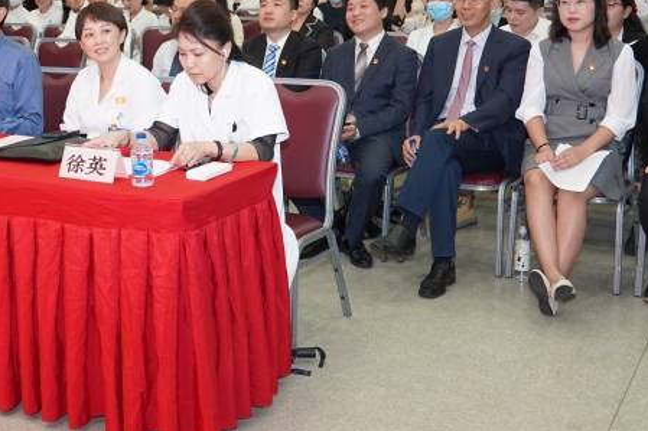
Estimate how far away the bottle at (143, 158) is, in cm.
303.2
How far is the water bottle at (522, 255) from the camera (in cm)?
432.5
